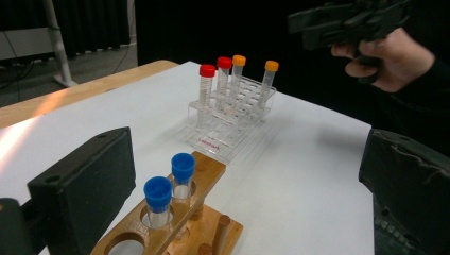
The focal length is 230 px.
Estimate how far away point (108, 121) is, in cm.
38.2
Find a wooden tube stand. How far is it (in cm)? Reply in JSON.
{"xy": [159, 241], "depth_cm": 14.7}
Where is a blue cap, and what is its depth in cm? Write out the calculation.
Location: (158, 185)
Opposite edges: (157, 176), (157, 211)
Size in the image = 211 - 176 = 35 px
Actual size ≈ 2.0 cm
Distance from the camera = focal length · actual size / size in the image = 230 · 2.0 / 35 = 13.1 cm
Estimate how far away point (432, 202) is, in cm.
6.3
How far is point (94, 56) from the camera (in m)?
2.187
